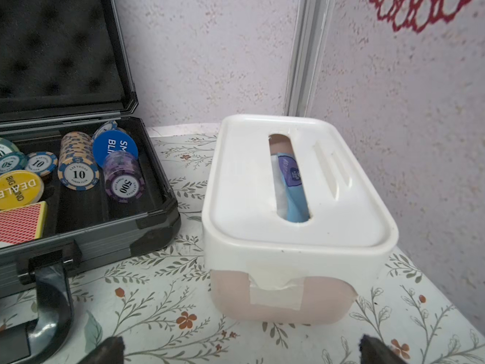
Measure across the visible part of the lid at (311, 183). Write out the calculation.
True size ≈ 12.1 cm
Edge pixels: (209, 177), (373, 188)
Size in the image = √((373 − 209)² + (188 − 177)²) = 164 px
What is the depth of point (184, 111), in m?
0.46
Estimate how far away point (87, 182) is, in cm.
29.1
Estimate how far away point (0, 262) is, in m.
0.17
